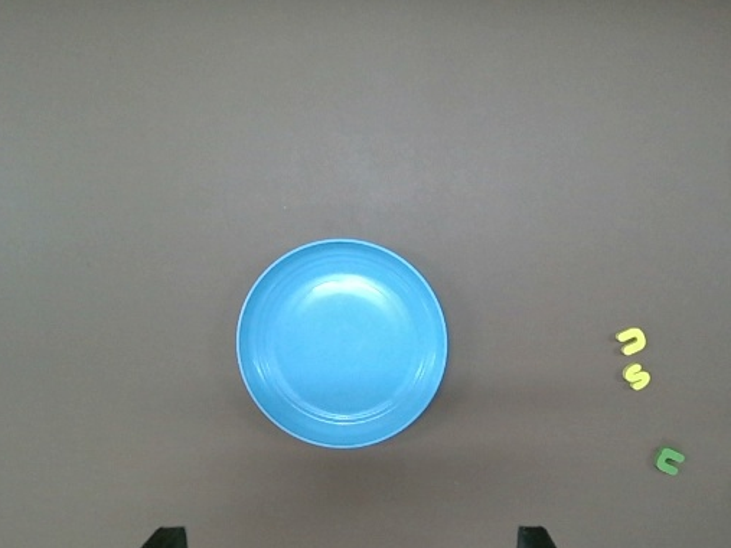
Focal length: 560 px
[INFO] Camera frame vertical offset sign from the tool axis for the blue plate at (342, 343): up
[INFO] the blue plate at (342, 343) distance from viewpoint (centimetres): 54.3
[INFO] the blue plate at (342, 343) lateral offset from the jaws (centimetres; count left as positive): 3.6
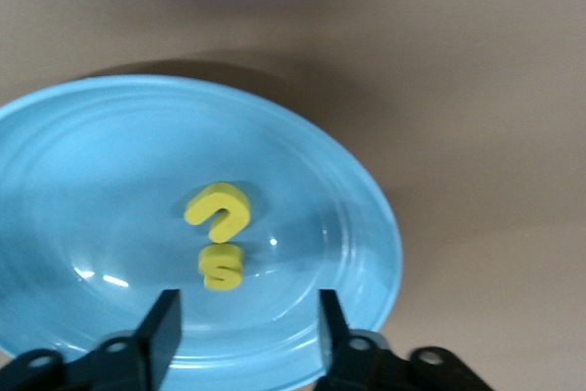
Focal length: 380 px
[INFO] Camera frame vertical offset sign from the tool axis for the blue plate at (43, 170): up
[INFO] the blue plate at (43, 170) distance from viewpoint (centimetres): 15.4
[INFO] the blue plate at (43, 170) lateral offset from the jaws (centimetres; count left as positive): 8.3
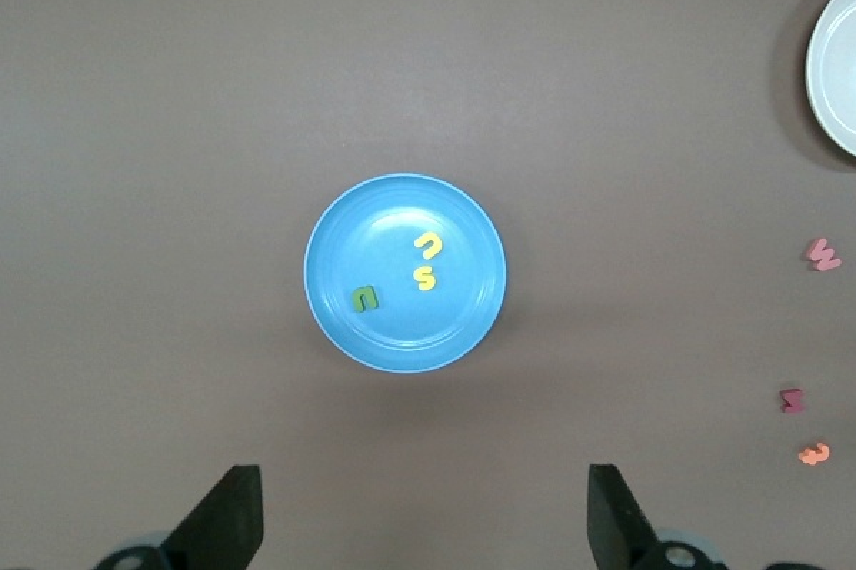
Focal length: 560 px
[INFO] Camera frame vertical offset sign from the tool axis for the blue plate at (466, 225): up
[INFO] the blue plate at (466, 225) distance from viewpoint (centimetres): 55.5
[INFO] the blue plate at (466, 225) lateral offset from the jaws (centimetres; count left as positive): -1.4
